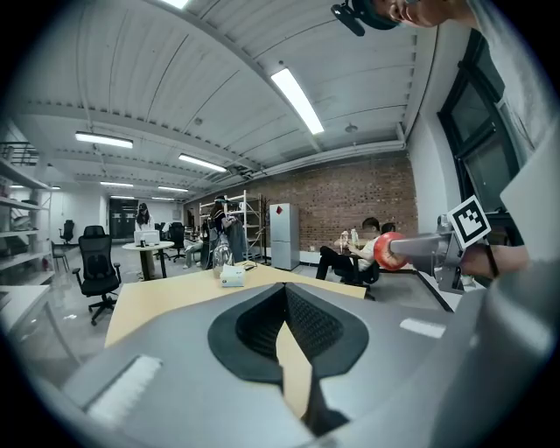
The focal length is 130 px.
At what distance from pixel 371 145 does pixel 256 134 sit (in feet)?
7.193

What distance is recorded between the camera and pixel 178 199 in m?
4.826

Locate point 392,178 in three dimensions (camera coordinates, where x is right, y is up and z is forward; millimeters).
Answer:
(2233, 868, 2148)

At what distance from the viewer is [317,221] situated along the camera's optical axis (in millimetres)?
3058

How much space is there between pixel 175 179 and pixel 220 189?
70.08 inches

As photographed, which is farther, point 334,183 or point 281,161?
point 281,161

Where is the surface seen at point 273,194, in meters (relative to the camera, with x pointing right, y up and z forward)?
(-0.246, 0.771, 3.698)

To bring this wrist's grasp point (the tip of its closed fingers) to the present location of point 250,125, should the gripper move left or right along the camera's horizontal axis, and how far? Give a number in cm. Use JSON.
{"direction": "left", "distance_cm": 57.0}

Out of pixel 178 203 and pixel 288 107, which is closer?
pixel 288 107

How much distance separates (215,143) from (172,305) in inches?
120.16

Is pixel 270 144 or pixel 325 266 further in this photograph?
pixel 270 144

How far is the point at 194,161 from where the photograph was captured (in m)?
2.407

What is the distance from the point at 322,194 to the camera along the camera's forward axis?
296.7cm

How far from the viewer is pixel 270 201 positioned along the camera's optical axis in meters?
3.751

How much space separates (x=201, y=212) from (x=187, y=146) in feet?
10.541

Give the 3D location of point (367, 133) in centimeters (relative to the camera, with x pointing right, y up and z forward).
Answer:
(171.8, 179.0, 210.4)

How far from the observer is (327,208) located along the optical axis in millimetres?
2917

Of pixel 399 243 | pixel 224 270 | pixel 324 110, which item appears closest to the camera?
pixel 399 243

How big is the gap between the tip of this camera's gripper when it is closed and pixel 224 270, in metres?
0.723

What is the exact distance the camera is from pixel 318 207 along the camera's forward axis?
9.916ft

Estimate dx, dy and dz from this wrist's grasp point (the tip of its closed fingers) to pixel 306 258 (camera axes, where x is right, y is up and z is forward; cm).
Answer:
(60.4, -86.6, 307.6)

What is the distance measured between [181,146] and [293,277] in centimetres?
334.8

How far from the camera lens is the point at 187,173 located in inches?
140.23

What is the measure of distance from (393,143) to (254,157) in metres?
3.132

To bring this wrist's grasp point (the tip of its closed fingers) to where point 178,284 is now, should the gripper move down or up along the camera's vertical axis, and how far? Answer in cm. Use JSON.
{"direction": "down", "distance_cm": 31.8}

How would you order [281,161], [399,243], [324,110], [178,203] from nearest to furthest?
1. [399,243]
2. [324,110]
3. [281,161]
4. [178,203]

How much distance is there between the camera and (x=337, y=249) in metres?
2.826
